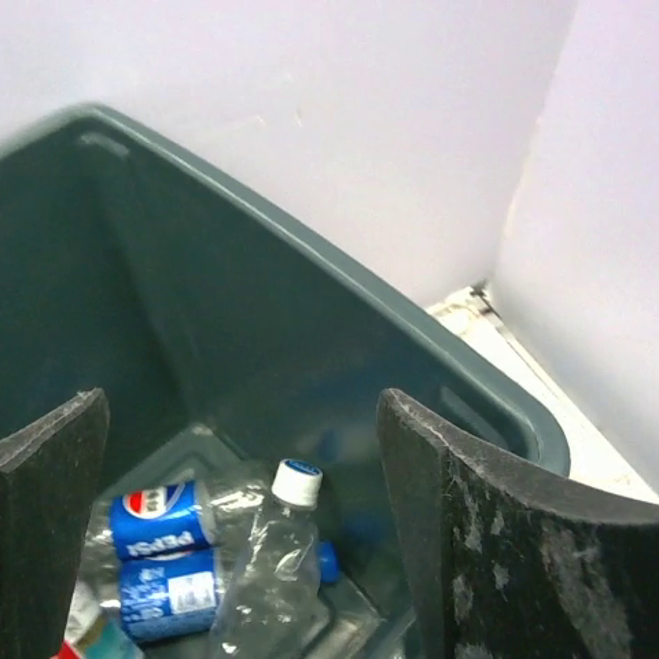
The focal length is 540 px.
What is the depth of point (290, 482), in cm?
35.5
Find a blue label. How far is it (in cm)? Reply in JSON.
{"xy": [154, 521], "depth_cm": 41.3}
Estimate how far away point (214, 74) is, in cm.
33.2
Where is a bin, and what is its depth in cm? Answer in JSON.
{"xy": [94, 257], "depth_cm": 36.7}
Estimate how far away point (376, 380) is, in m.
0.231
